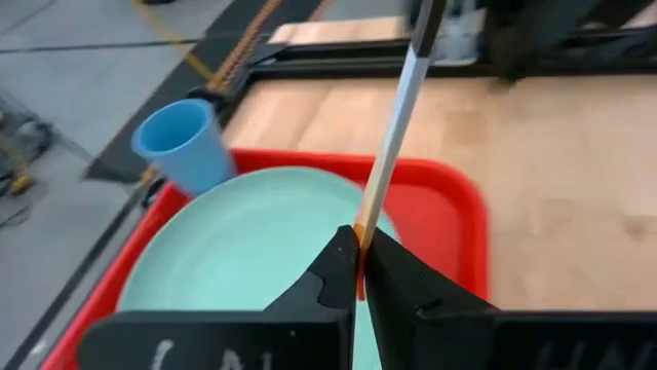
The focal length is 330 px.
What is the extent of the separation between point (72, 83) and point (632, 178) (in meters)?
3.556

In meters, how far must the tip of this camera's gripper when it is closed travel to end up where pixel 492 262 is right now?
0.216

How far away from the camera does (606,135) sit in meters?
0.330

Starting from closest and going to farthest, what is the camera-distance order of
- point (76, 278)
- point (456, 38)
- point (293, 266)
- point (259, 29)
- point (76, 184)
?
point (293, 266) < point (456, 38) < point (76, 278) < point (76, 184) < point (259, 29)

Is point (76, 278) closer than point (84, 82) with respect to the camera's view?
Yes

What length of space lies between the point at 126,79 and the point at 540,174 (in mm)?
2995

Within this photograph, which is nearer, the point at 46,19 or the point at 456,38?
the point at 456,38

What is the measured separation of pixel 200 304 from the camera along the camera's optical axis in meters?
0.308

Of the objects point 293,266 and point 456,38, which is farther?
point 456,38

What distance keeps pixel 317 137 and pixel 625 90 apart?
34.5 cm

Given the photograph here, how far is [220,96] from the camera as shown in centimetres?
47.6

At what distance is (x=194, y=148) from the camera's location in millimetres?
312

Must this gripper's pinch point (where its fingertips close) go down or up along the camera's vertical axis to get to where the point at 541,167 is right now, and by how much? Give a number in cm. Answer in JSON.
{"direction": "up", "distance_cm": 4.0}

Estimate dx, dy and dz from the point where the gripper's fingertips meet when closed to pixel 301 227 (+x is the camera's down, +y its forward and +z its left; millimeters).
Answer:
(20, 224, 40)

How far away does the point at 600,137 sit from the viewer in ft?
1.083

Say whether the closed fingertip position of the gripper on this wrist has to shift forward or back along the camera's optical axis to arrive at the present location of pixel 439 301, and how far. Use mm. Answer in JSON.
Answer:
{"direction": "back", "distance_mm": 49}

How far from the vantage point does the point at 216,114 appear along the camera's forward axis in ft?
1.556

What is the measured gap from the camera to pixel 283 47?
1.754 feet

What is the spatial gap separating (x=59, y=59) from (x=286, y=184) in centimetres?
396.8

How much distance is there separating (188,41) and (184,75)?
1.703 ft

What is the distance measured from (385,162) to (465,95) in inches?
14.55

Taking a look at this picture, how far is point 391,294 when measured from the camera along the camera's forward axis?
74mm

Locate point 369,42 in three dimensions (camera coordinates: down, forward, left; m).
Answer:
(-0.217, 0.495, -0.056)

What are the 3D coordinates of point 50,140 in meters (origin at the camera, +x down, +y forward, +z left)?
(-0.332, 2.275, 1.941)

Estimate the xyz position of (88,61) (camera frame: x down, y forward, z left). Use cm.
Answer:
(-113.9, 294.7, 217.4)

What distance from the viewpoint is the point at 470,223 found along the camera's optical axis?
293 millimetres

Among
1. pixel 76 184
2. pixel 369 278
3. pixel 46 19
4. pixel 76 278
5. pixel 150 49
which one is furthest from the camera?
pixel 46 19
